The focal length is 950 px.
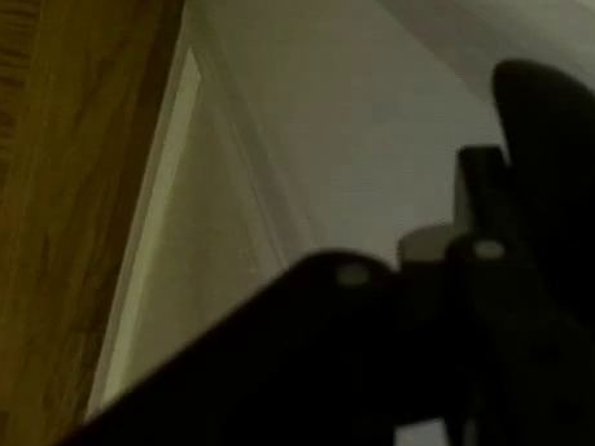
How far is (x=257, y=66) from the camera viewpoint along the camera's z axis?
708 mm

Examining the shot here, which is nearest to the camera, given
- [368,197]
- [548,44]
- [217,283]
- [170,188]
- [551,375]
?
[551,375]

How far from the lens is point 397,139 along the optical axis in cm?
43.1

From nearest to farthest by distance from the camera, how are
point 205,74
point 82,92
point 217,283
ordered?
point 217,283 → point 205,74 → point 82,92

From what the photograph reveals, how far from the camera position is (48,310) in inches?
47.31

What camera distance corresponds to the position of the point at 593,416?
88mm

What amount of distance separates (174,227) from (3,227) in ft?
0.938

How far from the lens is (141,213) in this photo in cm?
110.3

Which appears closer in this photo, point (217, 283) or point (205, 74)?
point (217, 283)

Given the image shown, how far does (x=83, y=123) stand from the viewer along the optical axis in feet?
3.616

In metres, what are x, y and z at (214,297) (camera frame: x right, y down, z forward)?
(-0.062, 0.056, 0.744)

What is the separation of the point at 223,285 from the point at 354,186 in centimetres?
26.3

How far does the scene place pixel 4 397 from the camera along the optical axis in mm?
1243

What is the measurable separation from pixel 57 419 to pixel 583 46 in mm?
1100

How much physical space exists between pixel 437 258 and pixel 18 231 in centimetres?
106.3

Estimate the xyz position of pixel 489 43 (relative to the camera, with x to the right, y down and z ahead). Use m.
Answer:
(0.074, -0.069, 0.358)

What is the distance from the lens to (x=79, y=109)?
1.093m

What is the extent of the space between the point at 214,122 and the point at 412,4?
0.432 m

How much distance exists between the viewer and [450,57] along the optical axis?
15.37 inches

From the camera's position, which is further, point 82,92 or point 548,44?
point 82,92

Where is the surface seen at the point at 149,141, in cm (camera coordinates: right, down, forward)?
(-17.1, -9.6, 113.2)

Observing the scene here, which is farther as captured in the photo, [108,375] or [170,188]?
[108,375]

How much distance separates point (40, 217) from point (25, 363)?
20.0 centimetres
